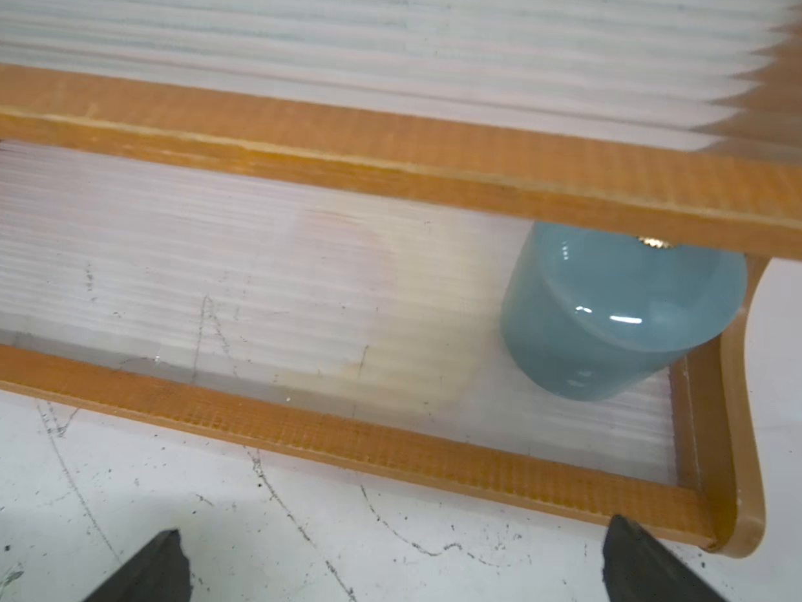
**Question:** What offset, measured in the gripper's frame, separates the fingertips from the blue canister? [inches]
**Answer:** right by 2.9 inches / up by 0.8 inches / forward by 2.8 inches

